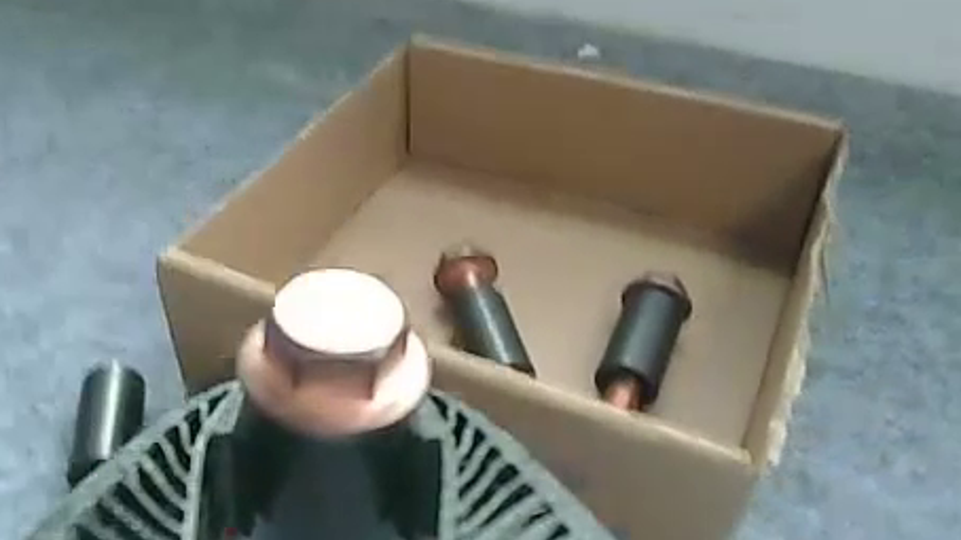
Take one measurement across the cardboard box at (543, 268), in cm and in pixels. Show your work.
Actual size ≈ 16.0 cm
Opposite edges: (282, 157), (800, 378)
Apparent size = √((800 − 282)² + (378 − 157)²) = 563 px
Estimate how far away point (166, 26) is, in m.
0.487
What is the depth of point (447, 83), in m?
0.353
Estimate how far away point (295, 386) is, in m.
0.100
